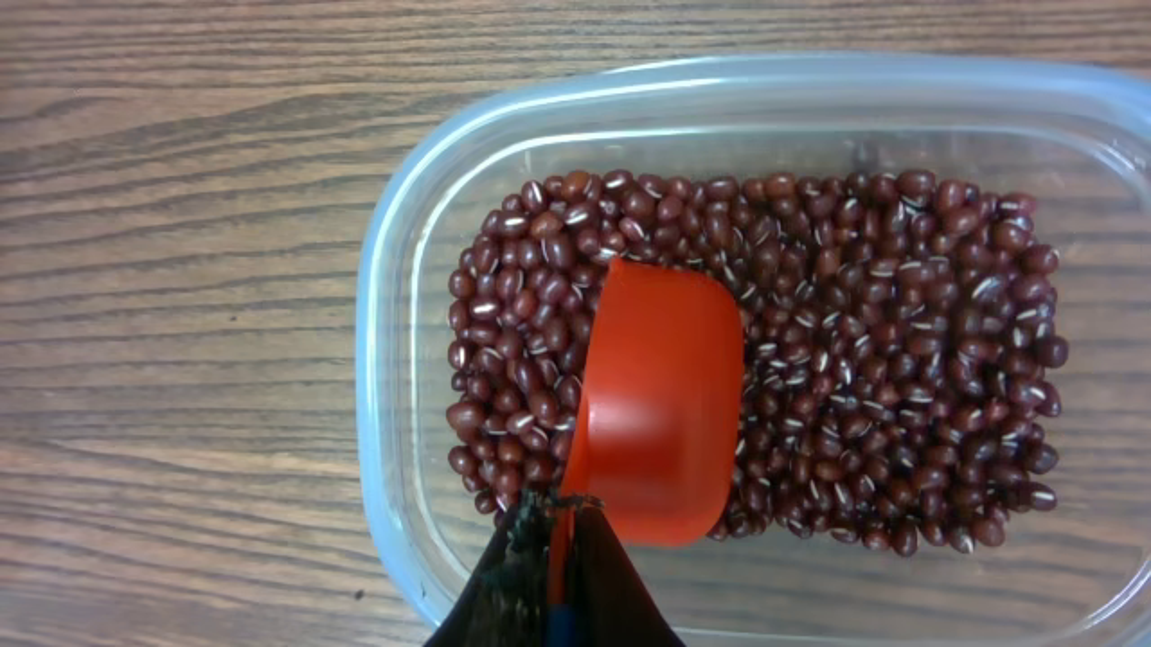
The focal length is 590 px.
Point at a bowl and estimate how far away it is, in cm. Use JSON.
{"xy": [1013, 124], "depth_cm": 15.9}
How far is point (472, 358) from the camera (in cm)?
15.1
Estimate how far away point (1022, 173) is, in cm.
16.3
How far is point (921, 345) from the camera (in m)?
0.138
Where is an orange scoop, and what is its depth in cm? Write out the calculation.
Position in the image: (657, 430)
Edge pixels: (584, 392), (735, 422)
Span in the image = √((735 − 584)² + (422 − 392)²) = 154 px
Physical span ≈ 3.4 cm
Depth = focal length × physical span ÷ span in the image = 590 × 3.4 ÷ 154 = 13.0 cm
